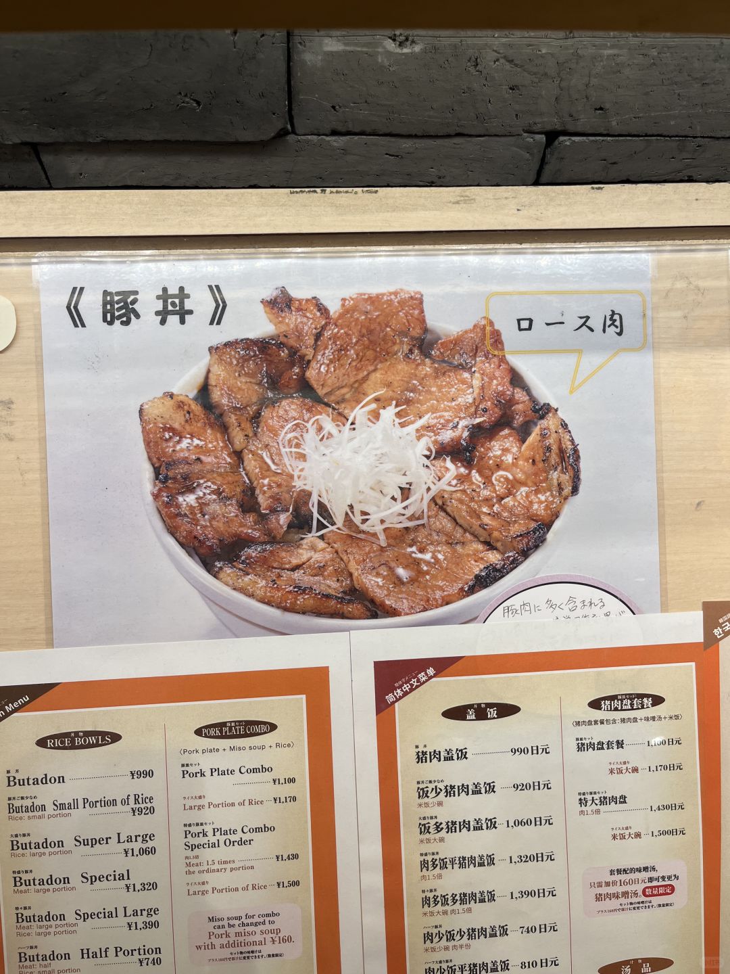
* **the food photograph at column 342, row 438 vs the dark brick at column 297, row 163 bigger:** food photograph
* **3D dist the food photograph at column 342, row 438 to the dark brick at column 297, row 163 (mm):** 197
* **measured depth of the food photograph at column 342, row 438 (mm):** 705
